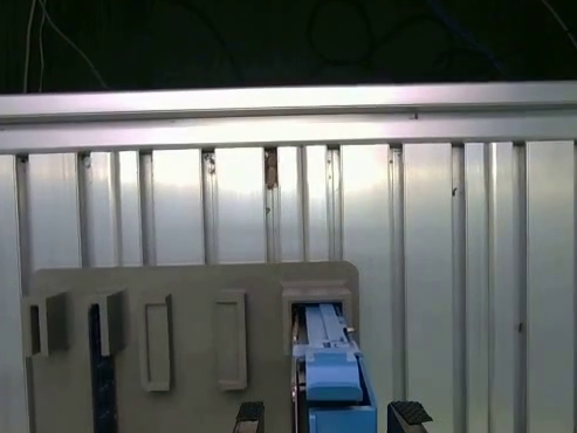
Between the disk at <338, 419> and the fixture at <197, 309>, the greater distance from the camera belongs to the fixture.
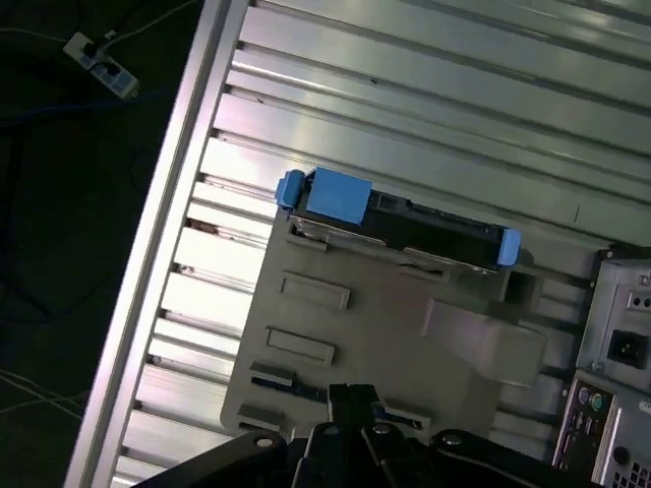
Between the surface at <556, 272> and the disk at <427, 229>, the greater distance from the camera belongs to the surface at <556, 272>.
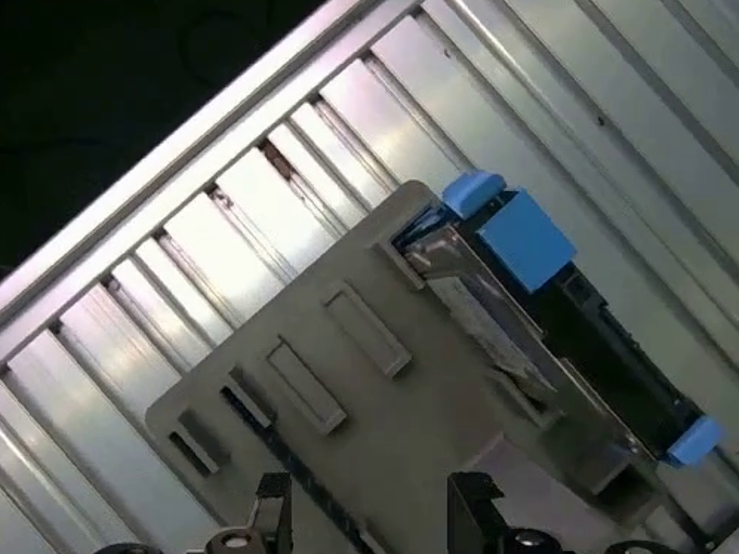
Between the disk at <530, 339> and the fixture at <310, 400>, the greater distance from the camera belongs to the fixture.
